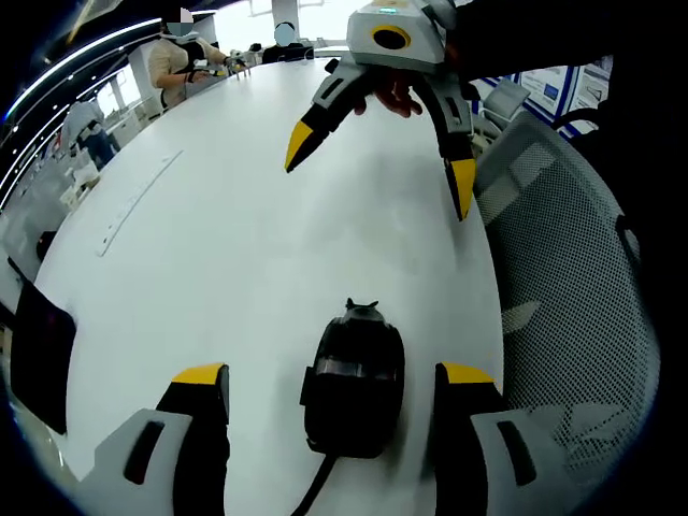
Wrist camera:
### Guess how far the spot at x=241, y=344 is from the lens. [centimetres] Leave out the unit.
17.4

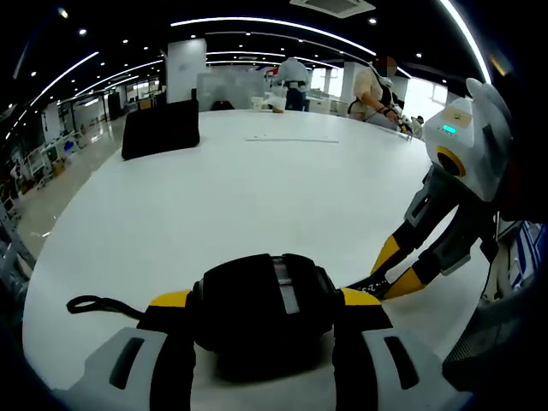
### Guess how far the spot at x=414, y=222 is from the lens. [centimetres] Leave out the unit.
13.6

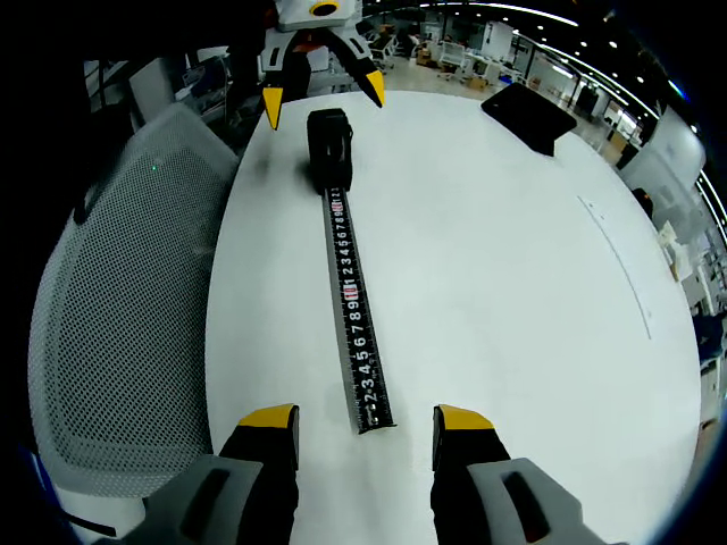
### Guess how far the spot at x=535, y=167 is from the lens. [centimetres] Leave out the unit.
30.5

